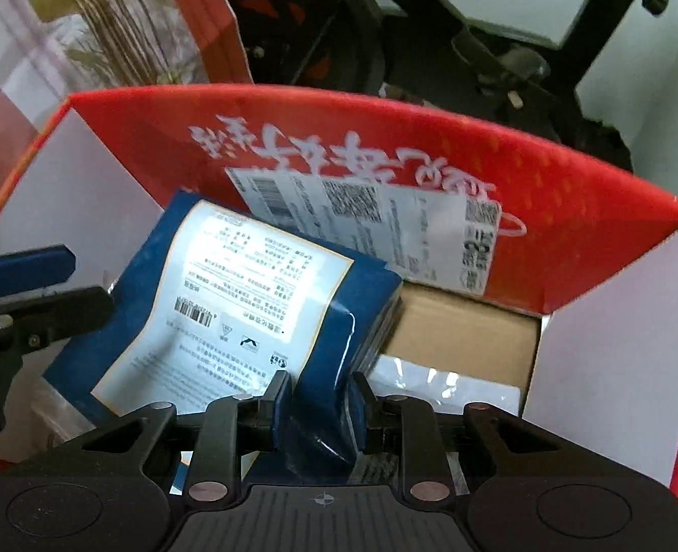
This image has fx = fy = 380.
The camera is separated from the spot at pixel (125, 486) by 5.3 centimeters.
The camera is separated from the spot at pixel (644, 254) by 11.3 centimeters.
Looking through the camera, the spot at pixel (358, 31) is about 59.0 centimeters away.
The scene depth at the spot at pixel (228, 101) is 13.4 centimeters.
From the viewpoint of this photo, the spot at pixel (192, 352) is 17.3 centimeters away.
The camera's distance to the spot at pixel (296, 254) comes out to 17.9 centimeters.
